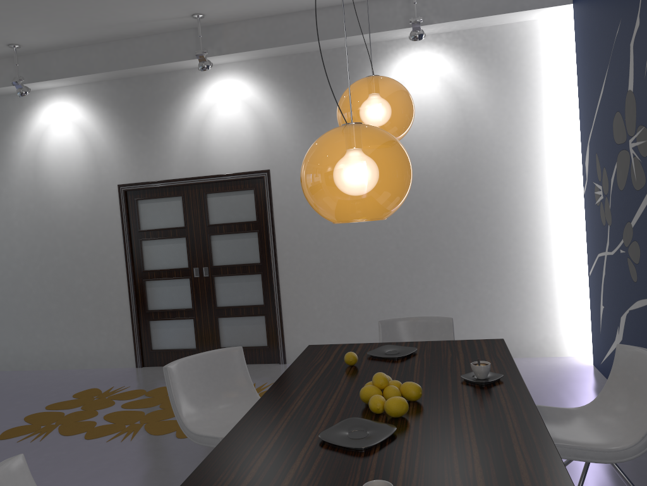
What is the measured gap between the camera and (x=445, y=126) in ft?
17.9

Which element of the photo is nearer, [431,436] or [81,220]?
[431,436]

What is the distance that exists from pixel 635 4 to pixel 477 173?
2191mm

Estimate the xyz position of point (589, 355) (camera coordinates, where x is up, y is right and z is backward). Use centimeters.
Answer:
(-108, 253, -534)

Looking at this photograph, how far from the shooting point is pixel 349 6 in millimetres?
5276

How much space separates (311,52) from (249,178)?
142cm

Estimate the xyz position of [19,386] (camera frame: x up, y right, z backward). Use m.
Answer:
(-1.52, -3.22, -5.94)

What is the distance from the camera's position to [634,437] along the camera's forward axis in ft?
7.78

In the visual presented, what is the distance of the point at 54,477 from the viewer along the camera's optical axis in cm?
364

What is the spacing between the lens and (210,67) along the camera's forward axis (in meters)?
5.31

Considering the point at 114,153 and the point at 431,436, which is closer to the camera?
the point at 431,436

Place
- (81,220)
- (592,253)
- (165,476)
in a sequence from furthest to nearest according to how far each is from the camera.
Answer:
(81,220) → (592,253) → (165,476)

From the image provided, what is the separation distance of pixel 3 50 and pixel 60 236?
80.1 inches

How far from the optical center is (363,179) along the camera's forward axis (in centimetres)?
162

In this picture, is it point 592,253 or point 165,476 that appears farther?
point 592,253

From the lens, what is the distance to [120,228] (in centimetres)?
624

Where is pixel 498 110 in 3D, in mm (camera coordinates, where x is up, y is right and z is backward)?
(1266, 1676, -5357)

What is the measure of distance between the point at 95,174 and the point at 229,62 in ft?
6.47

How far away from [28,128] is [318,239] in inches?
142

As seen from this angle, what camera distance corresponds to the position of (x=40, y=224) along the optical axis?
6443 millimetres

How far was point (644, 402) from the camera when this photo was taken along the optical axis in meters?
2.52

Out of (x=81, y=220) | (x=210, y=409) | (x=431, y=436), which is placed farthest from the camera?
(x=81, y=220)

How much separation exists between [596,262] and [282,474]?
390 cm
